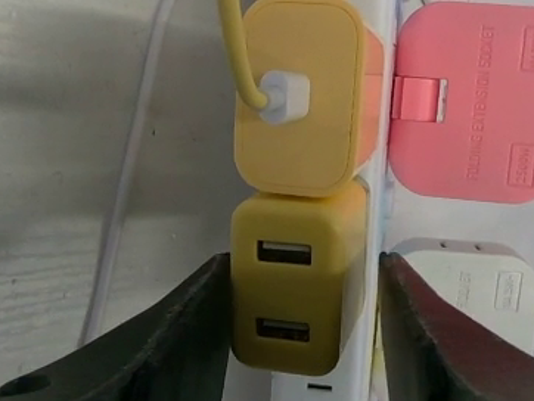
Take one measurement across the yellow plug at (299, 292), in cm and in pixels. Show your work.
Actual span ≈ 4.0 cm
Edges: (299, 198), (299, 373)
Apparent span = 373 − 198 = 175 px
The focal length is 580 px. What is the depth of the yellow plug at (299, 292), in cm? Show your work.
Depth = focal length × actual span / apparent span = 580 × 4.0 / 175 = 13.3 cm
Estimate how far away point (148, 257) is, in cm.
18.8
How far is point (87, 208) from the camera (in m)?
0.170
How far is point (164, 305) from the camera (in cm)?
10.8
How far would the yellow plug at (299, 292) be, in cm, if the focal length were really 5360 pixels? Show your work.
Depth = focal length × actual span / apparent span = 5360 × 4.0 / 175 = 122.5 cm
